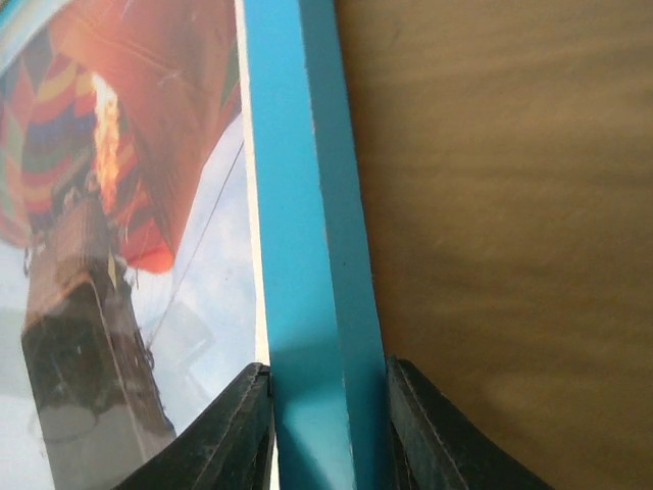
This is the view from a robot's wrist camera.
The distance from the camera to the spot at pixel (124, 436) is 14.8 centimetres.
The vector from the spot at pixel (166, 436) to the spot at pixel (382, 206) has a length of 10.4 centimetres.
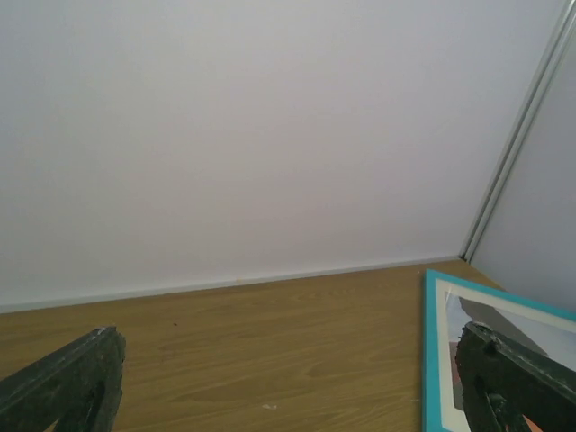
The distance from the camera to the spot at pixel (126, 331) is 53.9 centimetres.
The vector from the spot at pixel (155, 235) to the spot at pixel (457, 49) has a length of 64.5 centimetres.
